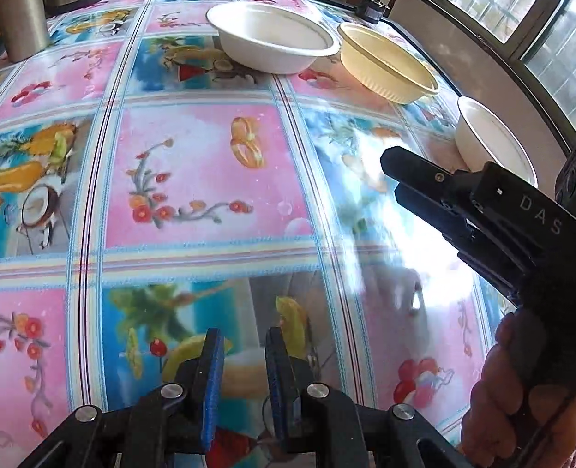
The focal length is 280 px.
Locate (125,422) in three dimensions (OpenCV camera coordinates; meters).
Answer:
(-0.044, 0.053, 0.057)

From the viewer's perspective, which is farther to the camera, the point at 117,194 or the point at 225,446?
the point at 117,194

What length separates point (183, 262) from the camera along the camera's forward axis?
5.76 inches

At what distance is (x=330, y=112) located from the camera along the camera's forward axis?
9.69 inches

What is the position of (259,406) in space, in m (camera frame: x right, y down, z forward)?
(-0.012, 0.087, 0.124)

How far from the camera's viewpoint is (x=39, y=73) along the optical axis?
180mm

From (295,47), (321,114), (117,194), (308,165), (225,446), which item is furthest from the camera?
(295,47)

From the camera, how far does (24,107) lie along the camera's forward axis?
15.6 cm

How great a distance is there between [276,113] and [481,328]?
0.834 ft

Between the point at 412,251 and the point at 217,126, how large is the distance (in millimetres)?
173

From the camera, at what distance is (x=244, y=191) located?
178 millimetres

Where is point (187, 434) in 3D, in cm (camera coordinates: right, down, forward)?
(-2.4, 5.2, 5.7)

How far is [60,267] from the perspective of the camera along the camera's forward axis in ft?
0.397

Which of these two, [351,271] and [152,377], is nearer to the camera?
[152,377]

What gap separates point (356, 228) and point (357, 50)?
0.201m

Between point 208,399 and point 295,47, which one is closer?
point 208,399

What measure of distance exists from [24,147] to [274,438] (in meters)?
0.266

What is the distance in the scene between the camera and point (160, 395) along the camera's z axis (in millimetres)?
66

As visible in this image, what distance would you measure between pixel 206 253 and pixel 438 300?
0.562 feet

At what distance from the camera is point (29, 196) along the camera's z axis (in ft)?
0.426

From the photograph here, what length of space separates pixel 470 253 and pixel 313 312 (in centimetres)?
10.7

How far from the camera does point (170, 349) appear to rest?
124 mm

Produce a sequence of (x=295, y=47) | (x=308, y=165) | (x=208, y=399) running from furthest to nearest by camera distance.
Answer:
(x=295, y=47) > (x=308, y=165) > (x=208, y=399)
